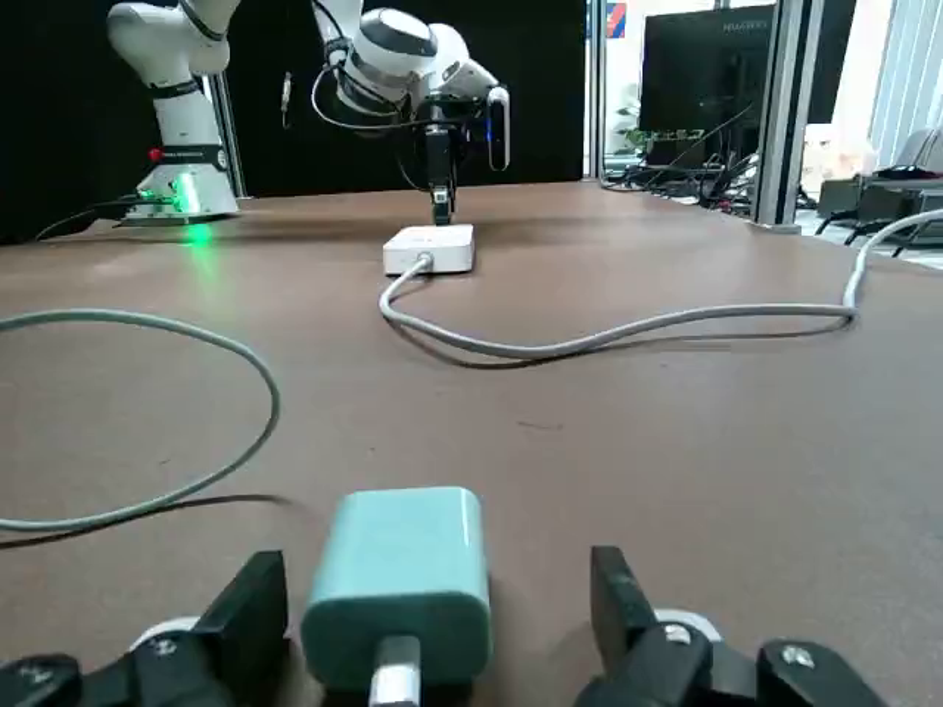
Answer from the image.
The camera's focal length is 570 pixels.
By my estimate, the white power strip near (450, 243) is 56 cm from the camera.
